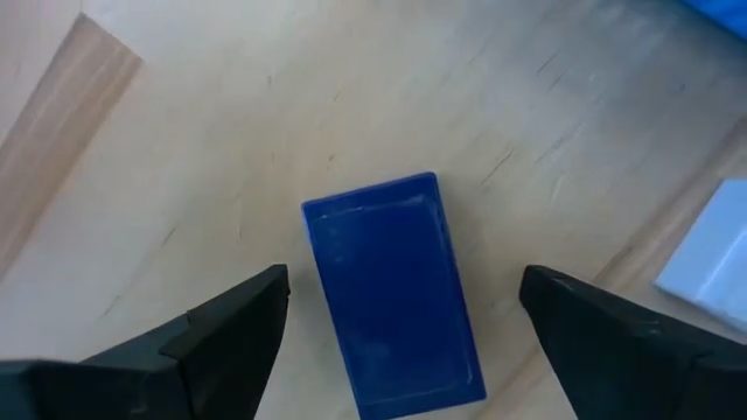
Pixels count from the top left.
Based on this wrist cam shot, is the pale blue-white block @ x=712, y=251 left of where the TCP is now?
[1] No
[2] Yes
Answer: 1
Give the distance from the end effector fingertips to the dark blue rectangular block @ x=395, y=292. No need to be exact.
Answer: 2 centimeters
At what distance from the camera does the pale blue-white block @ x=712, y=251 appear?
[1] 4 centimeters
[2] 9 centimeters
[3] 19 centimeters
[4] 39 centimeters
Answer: 2
